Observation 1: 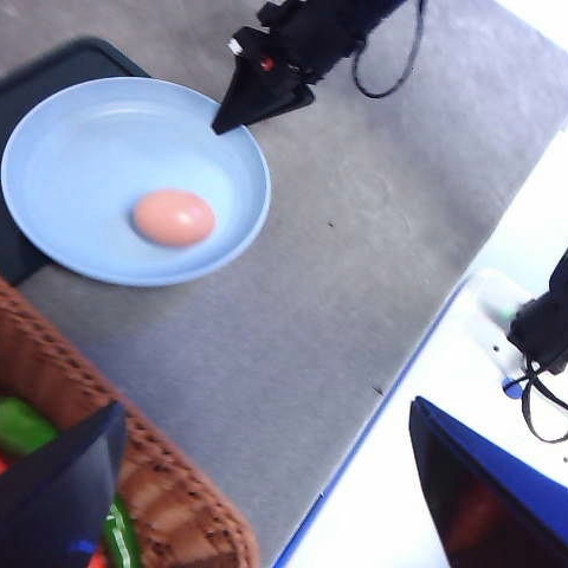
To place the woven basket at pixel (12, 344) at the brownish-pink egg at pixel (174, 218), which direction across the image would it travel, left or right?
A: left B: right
B
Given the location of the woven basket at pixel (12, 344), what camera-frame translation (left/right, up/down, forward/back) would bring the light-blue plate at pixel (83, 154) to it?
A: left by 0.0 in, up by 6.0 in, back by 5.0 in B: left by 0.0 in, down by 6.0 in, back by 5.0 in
B
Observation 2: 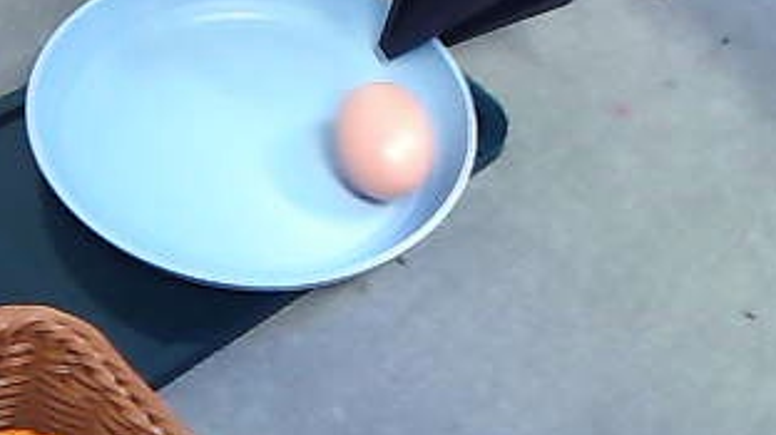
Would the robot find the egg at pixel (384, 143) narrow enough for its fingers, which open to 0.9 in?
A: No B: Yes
A
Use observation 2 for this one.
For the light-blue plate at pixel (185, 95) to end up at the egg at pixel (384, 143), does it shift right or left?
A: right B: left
A
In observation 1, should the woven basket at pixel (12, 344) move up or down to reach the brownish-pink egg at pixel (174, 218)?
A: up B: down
A
